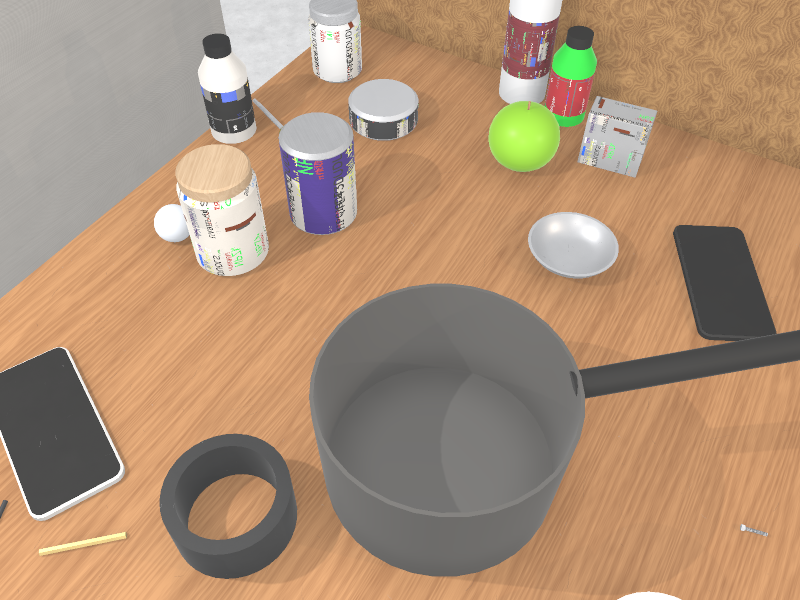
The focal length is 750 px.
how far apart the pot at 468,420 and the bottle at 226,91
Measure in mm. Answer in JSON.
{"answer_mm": 468}
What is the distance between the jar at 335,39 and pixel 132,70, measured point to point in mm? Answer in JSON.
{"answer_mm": 373}
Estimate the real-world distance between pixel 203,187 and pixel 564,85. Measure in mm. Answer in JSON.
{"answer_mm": 452}
